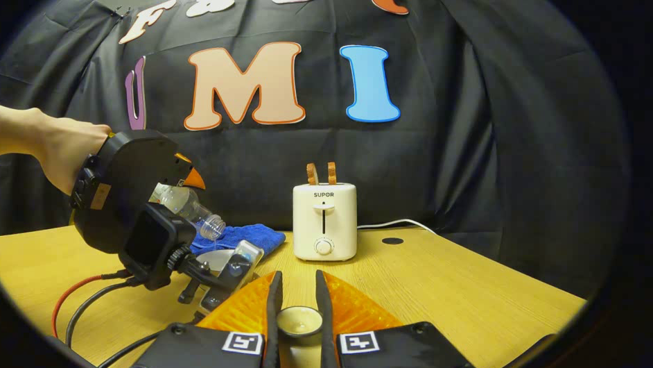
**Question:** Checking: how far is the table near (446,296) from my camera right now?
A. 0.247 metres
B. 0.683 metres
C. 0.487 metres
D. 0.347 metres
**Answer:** A

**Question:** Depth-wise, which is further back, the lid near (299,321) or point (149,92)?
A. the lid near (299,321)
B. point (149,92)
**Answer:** B

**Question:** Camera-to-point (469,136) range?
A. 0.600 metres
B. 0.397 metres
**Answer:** A

